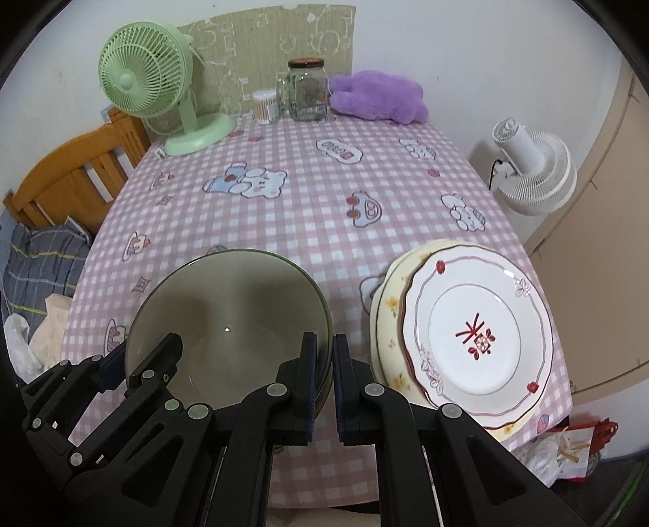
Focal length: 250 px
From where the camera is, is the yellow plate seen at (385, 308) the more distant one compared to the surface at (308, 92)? no
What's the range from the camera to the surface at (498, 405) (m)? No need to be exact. 0.16 metres
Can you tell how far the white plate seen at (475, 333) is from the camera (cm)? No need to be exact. 21 centimetres
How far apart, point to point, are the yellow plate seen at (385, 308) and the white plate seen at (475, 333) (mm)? 99 millimetres
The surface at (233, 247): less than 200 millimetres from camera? no
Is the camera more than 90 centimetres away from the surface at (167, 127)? no
